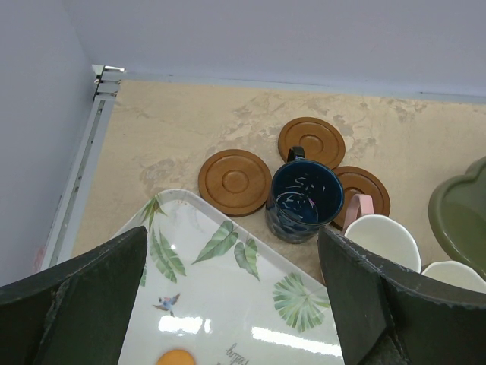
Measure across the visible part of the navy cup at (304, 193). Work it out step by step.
Physical size ≈ 11.2 cm
Opposite edges: (273, 234), (325, 167)
Apparent size = √((325 − 273)² + (234 − 167)²) = 85 px
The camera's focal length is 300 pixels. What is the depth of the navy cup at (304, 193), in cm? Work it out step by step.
Depth = focal length × physical size ÷ apparent size = 300 × 11.2 ÷ 85 = 39.5 cm
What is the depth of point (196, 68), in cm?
55.2
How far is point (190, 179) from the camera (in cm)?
44.5
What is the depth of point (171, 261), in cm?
38.2
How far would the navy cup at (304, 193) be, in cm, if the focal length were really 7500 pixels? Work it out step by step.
Depth = focal length × physical size ÷ apparent size = 7500 × 11.2 ÷ 85 = 988.2 cm
